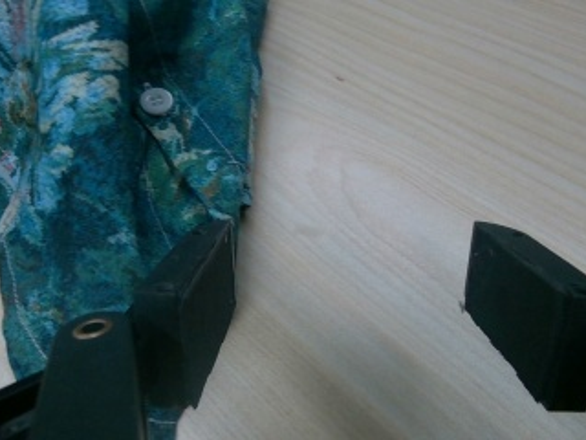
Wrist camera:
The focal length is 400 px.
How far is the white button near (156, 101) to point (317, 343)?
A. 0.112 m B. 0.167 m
A
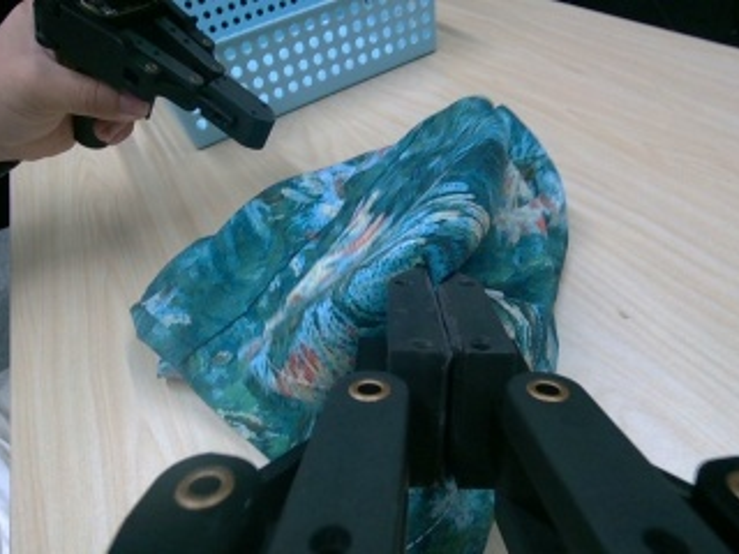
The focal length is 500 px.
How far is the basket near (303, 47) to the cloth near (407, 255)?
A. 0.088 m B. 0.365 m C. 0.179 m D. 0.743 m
B
